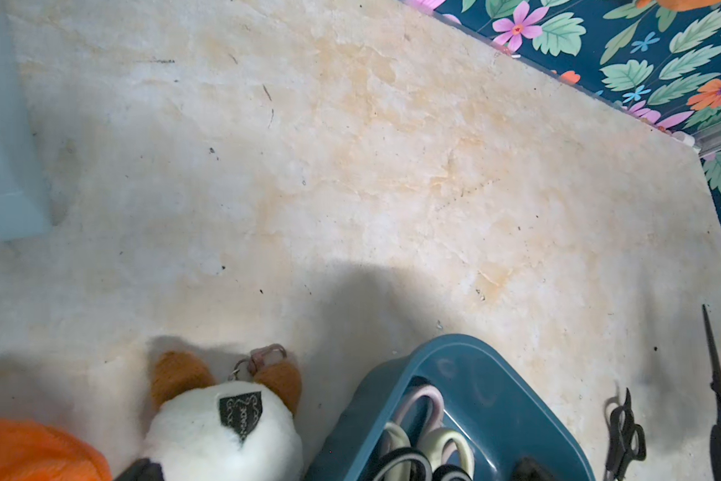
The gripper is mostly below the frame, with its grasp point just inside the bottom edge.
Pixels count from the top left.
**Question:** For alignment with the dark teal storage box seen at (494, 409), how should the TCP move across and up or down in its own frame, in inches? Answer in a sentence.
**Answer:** Move 3.8 inches right and 3.7 inches down.

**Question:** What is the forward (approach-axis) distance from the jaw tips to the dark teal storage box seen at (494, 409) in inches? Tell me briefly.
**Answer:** Something like 4.2 inches.

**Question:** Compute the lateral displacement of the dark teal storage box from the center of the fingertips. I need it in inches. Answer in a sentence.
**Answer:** I'd say 3.8 inches right.

